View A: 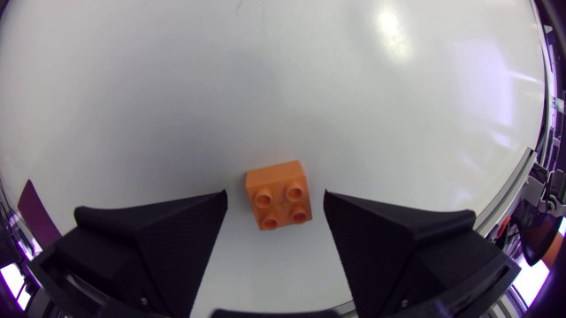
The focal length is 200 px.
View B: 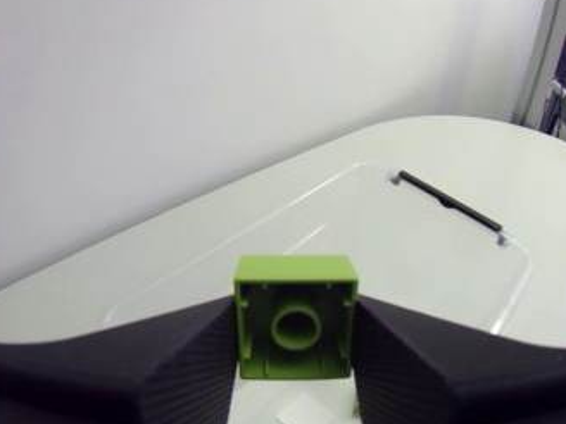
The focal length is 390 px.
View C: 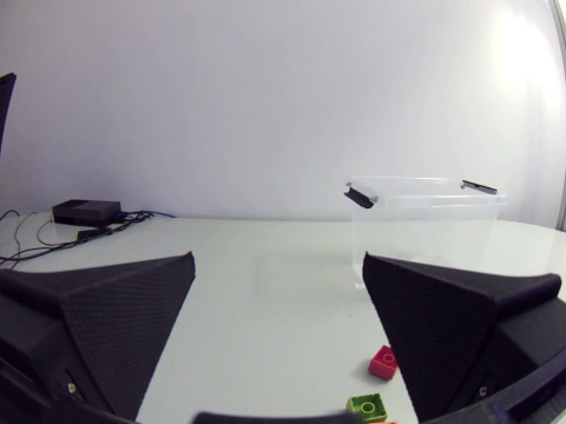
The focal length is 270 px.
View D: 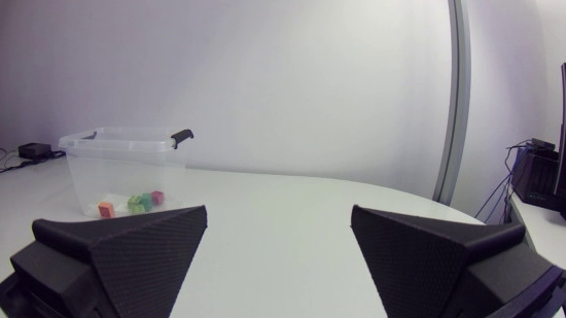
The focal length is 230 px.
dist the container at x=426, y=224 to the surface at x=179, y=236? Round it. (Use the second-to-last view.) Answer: 23 inches
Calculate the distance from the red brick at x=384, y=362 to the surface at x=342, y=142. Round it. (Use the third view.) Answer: 25 inches
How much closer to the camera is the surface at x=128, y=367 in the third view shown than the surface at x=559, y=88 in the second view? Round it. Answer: 41 inches
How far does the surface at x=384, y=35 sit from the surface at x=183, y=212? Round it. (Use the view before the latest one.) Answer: 34 inches
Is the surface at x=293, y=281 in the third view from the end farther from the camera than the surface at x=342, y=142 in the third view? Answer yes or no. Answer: no
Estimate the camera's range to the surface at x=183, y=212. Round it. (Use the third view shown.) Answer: 32 inches
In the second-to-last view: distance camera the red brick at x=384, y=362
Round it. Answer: 10 inches
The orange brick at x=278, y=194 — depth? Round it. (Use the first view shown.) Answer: 4 inches
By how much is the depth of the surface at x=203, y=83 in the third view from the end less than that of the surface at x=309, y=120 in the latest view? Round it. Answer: 11 inches
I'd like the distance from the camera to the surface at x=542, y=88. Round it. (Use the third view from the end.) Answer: 31 inches
